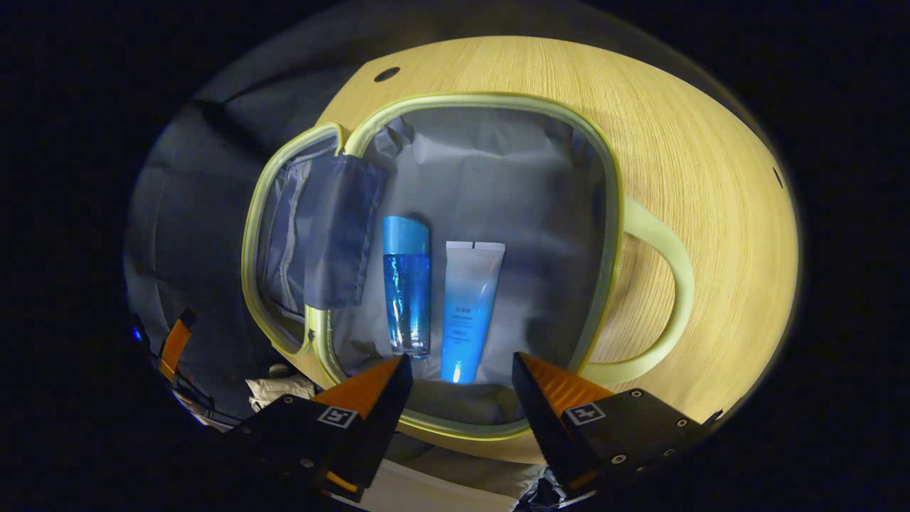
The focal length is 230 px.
[request] Where along the depth axis is the bottle at (406, 233), counting from the camera?
[A] 18.7 centimeters
[B] 30.3 centimeters
[reply] [A] 18.7 centimeters
[request] please estimate depth for the tube at (472, 257)
[A] 18.6 centimeters
[B] 8.8 centimeters
[reply] [A] 18.6 centimeters
[request] How wide must the gripper open to fit around the tube at (472, 257)?
[A] 2.4 centimeters
[B] 3.9 centimeters
[C] 6.2 centimeters
[D] 1.5 centimeters
[reply] [B] 3.9 centimeters
[request] Straight-line distance, the bottle at (406, 233) to the tube at (472, 257)?
[A] 5.9 centimeters
[B] 4.0 centimeters
[reply] [A] 5.9 centimeters
